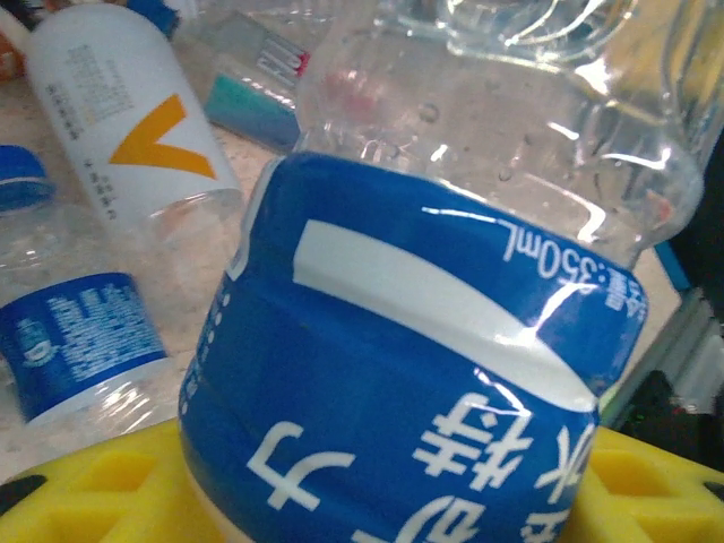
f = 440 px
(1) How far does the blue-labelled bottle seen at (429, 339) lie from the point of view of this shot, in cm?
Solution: 4.8 centimetres
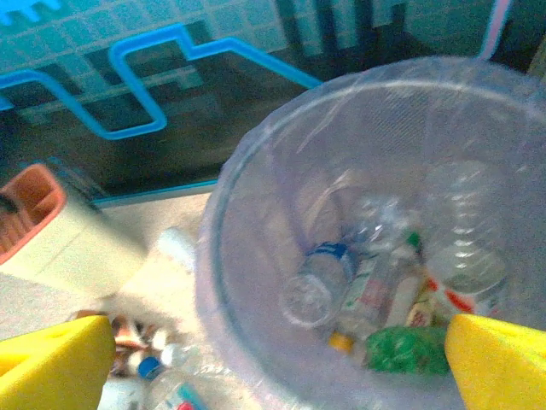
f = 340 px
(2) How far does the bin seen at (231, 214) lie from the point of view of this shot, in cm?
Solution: 26.5 centimetres
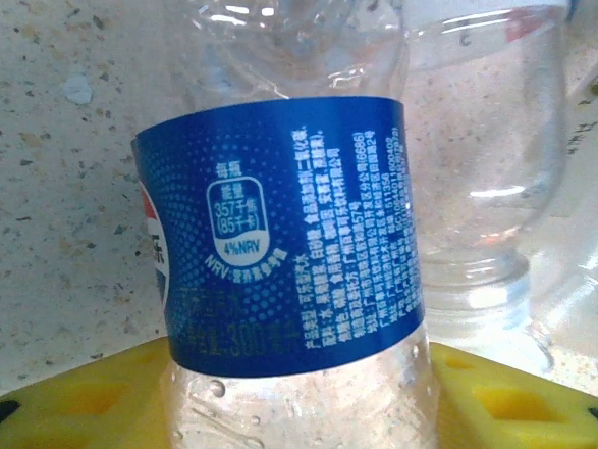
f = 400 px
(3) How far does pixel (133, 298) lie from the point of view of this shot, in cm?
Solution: 11.8 centimetres
